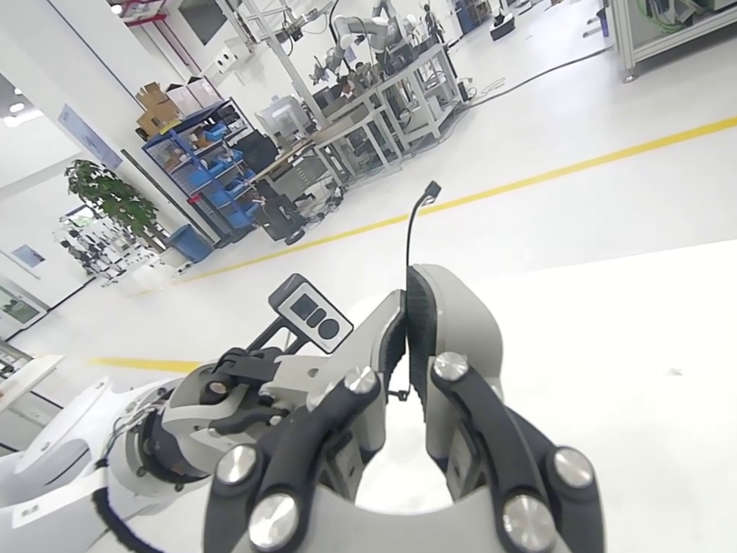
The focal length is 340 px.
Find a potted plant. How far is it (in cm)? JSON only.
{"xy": [111, 199], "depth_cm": 451.9}
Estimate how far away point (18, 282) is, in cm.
525.9
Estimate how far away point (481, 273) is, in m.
1.76
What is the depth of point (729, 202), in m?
1.32
